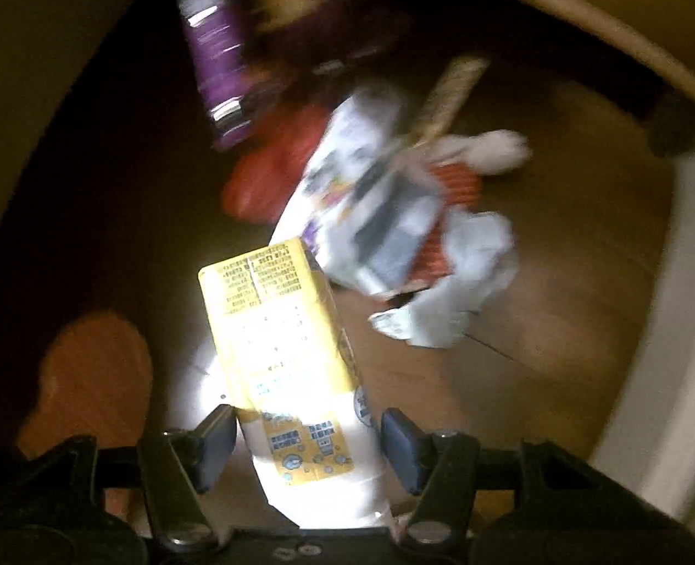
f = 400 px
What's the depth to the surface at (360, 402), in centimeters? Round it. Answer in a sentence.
The camera is 12 cm from the surface at (360, 402).
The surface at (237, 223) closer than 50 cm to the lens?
Yes.
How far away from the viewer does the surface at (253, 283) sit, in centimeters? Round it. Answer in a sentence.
The depth is 12 cm.
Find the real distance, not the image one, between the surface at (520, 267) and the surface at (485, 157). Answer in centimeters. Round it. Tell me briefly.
10 cm
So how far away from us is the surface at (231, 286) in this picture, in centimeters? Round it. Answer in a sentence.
Its depth is about 12 cm.
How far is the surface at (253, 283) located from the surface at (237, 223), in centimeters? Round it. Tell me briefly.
Looks like 26 cm.
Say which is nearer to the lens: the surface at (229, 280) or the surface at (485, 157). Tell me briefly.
Going with the surface at (229, 280).
